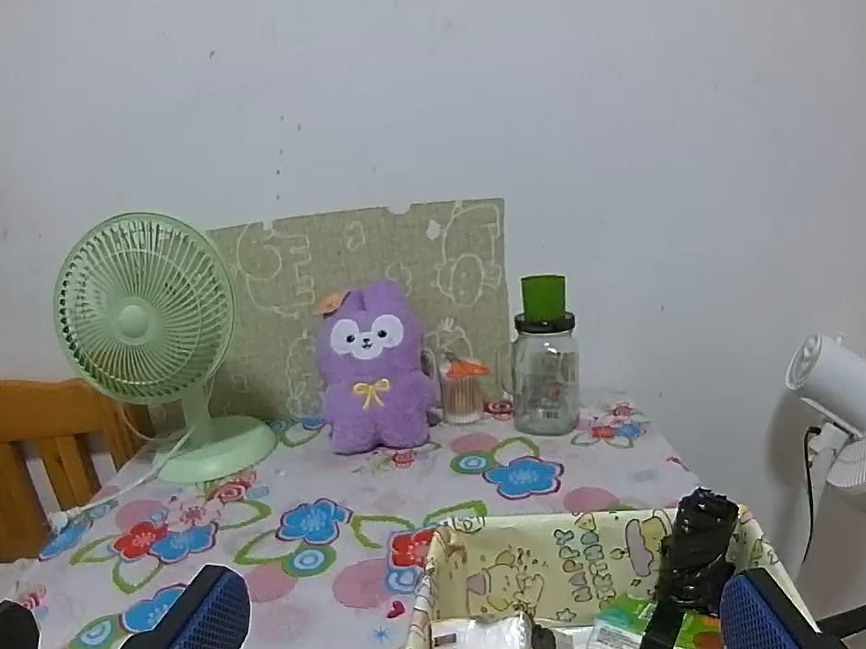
Quick one: depth of the purple plush at 376,390? 66.2 cm.
Quick check: the purple plush at 376,390 wider than 7 cm? Yep.
depth from camera for the yellow paper-covered box at 557,566 34.2 cm.
Could you work out the distance between the purple plush at 376,390 and the yellow paper-covered box at 557,566? 38.1 cm.
